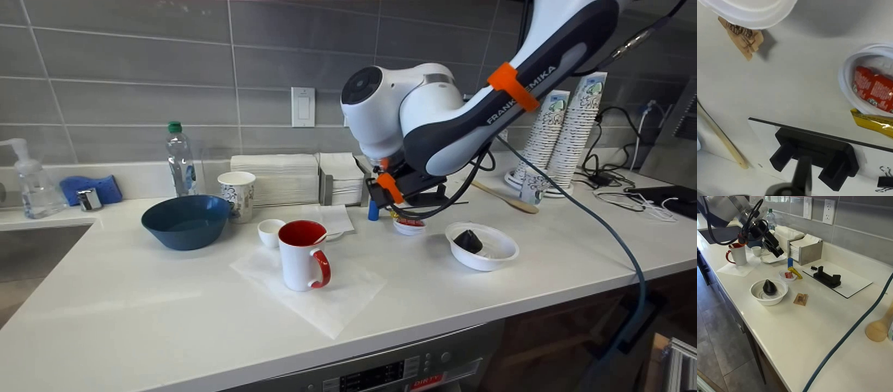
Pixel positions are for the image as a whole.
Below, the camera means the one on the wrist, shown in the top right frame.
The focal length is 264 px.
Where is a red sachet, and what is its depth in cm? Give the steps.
Location: (886, 92)
Edge pixels: (880, 109), (892, 79)
Apparent size = sqrt((892 - 880)^2 + (109 - 79)^2) = 32 px
True size ≈ 3.1 cm
Distance = focal length * true size / apparent size = 264 * 3.1 / 32 = 25.6 cm
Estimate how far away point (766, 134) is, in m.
0.478
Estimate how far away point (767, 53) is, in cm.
31.8
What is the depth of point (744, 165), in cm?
66.1
